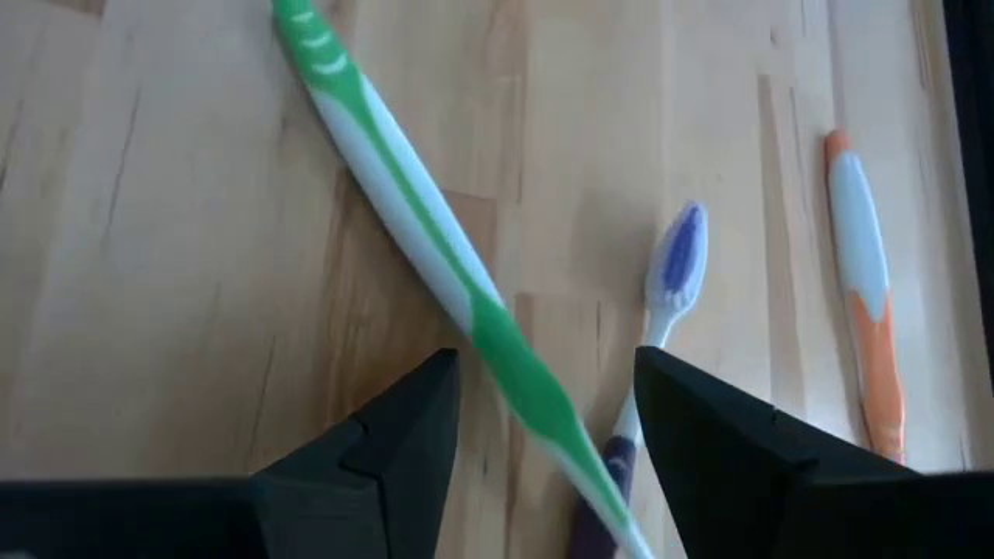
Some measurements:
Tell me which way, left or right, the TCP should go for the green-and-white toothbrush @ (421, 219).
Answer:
left
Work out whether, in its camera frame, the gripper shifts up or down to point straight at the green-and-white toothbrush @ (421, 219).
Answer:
up
